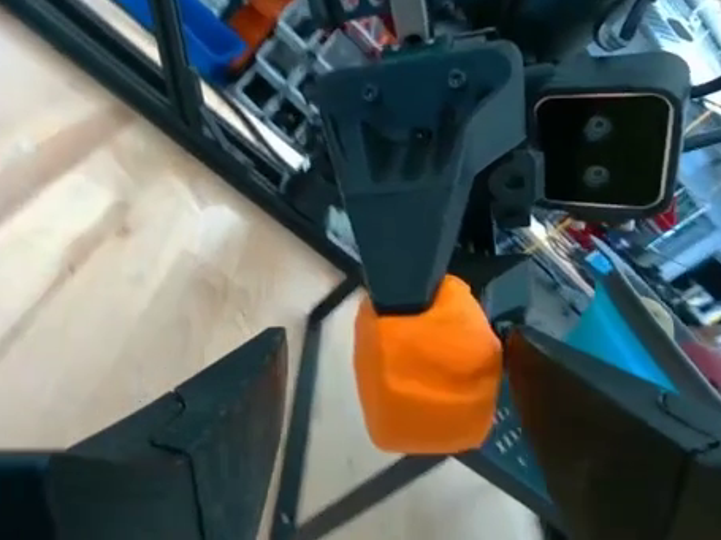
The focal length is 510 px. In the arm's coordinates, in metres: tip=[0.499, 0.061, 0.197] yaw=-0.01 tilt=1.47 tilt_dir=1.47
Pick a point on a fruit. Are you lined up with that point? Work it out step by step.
Fruit: at (427, 366)
Going straight down, the gripper lands at: (396, 346)
Error right in the picture ≈ 0.006 m
Error up in the picture ≈ -0.004 m
Picture right, in the arm's axes = (cos(yaw), sin(yaw)) = (cos(-0.01), sin(-0.01)) = (1.000, -0.010)
Picture up, in the arm's axes = (-sin(yaw), cos(yaw)) = (0.010, 1.000)
Move = error right × picture right + error up × picture up = 0.006 × (1.000, -0.010) + (-0.004) × (0.010, 1.000) = (0.006, -0.004) m
Goal = tip + move = (0.499, 0.061) + (0.006, -0.004) = (0.505, 0.057) m
Distance to move = √(0.006² + (-0.004)²) = 0.007 m
Lined up (within 0.02 m)? 0.007 < 0.02, so yes
